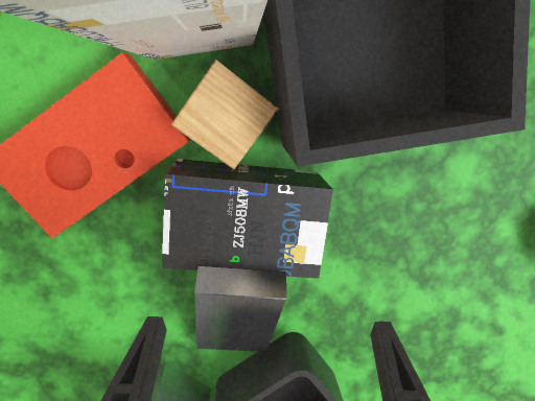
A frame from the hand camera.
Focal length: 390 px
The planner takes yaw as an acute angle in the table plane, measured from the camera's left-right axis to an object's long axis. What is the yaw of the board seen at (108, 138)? roughly 34°
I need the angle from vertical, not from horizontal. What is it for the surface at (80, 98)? roughly 90°
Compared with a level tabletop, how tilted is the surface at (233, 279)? roughly 56°
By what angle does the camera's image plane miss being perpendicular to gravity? roughly 17°
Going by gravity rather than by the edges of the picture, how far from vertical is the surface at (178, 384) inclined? roughly 0°
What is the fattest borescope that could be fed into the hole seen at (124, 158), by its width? roughly 1 cm
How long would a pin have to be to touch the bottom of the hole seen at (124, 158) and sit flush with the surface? roughly 1 cm
